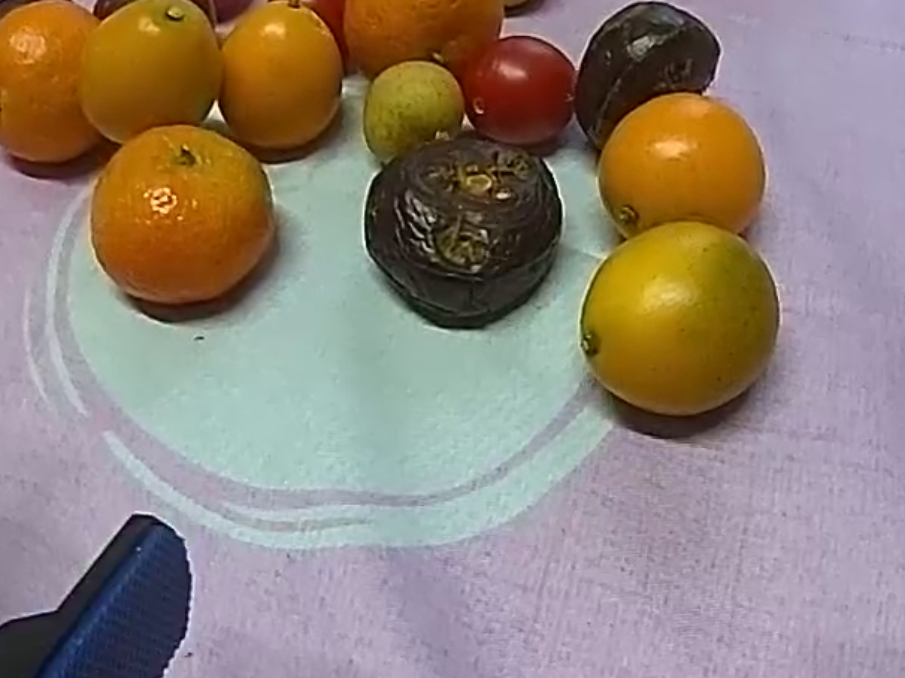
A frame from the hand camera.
Query: Looking from the cherry tomato at <518, 90> in the image, is the dark round fruit at <460, 218> up or down?
Result: Down
Query: Would you say the dark round fruit at <460, 218> is wider than 0.06m? Yes or no?
Result: No
